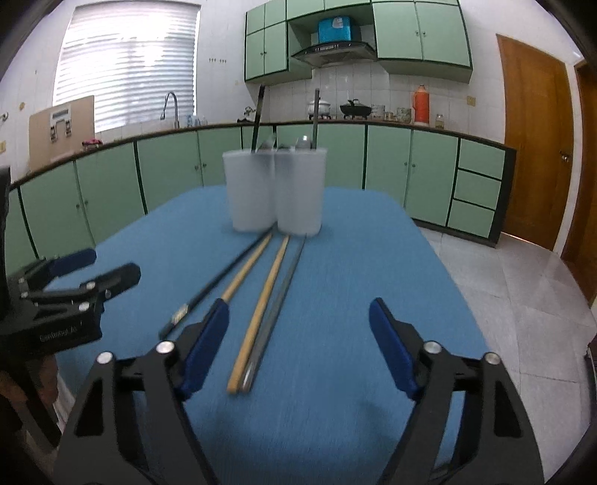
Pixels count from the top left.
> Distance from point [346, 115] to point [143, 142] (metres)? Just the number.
1.697
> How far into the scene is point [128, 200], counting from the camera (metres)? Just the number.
1.151
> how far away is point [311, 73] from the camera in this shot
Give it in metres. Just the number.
2.049
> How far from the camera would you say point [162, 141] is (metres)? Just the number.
1.213
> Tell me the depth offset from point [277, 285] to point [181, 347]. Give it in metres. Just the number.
-0.160
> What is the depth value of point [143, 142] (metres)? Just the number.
1.106
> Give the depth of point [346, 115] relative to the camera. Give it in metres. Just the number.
1.839
